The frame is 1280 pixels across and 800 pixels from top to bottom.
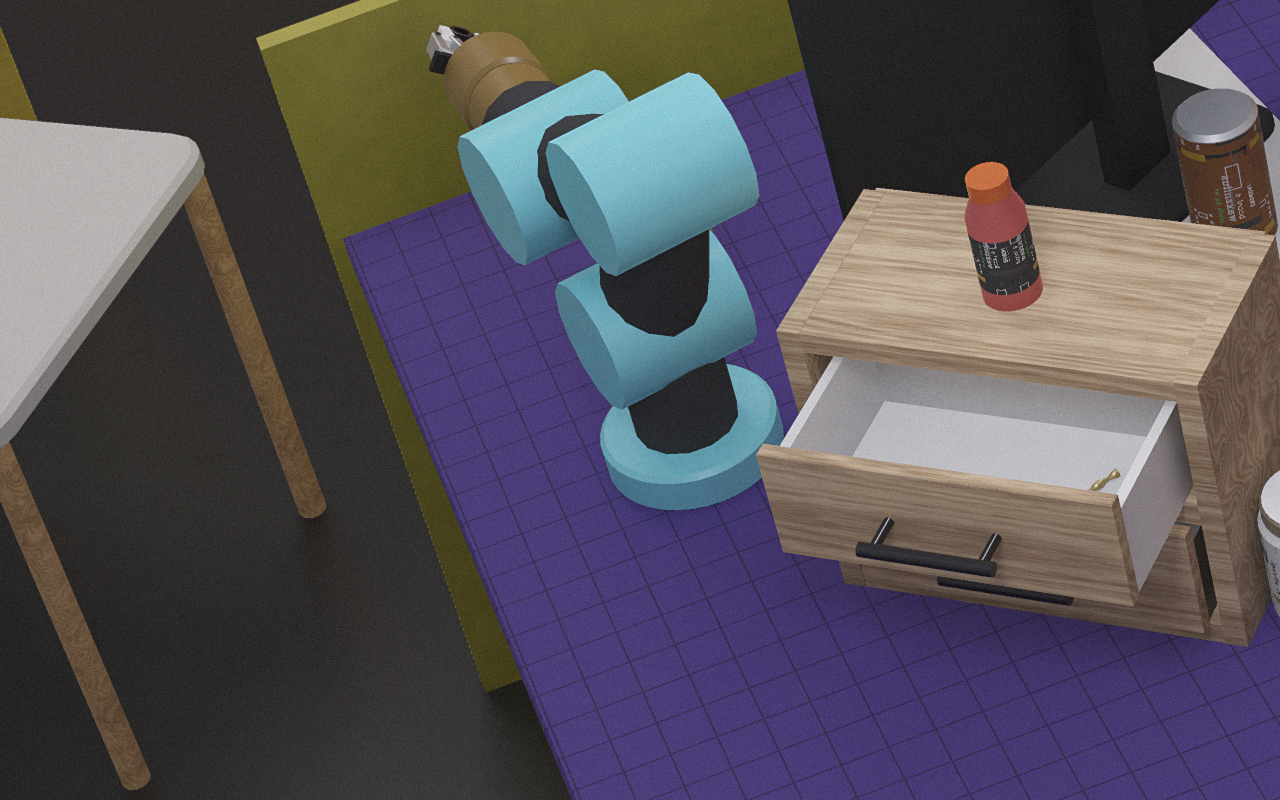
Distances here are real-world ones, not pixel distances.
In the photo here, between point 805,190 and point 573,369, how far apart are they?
262mm

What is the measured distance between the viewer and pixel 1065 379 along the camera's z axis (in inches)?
120.52

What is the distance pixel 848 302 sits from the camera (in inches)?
124.44

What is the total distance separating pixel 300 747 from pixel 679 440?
0.954 meters

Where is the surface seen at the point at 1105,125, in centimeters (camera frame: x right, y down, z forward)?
(36.7, -21.6, 353.2)

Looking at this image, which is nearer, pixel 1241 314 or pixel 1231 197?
pixel 1241 314

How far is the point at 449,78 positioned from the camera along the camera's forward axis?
135.41 inches

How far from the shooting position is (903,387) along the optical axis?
3227 mm

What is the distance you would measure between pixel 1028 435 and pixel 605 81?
41.3 centimetres

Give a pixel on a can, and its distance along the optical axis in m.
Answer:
(1224, 161), 3.422 m

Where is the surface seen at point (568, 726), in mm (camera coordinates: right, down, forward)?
(-52, 237, 3262)

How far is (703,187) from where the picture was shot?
315.0 cm

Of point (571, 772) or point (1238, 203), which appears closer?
point (571, 772)

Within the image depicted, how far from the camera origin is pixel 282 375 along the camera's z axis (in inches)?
183.97

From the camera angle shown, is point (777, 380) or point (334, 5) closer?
point (777, 380)

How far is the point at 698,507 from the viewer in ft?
11.171

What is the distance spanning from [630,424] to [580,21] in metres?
0.511

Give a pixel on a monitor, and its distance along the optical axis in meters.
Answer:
(1003,97), 3.446 meters

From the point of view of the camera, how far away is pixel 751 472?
3404 mm
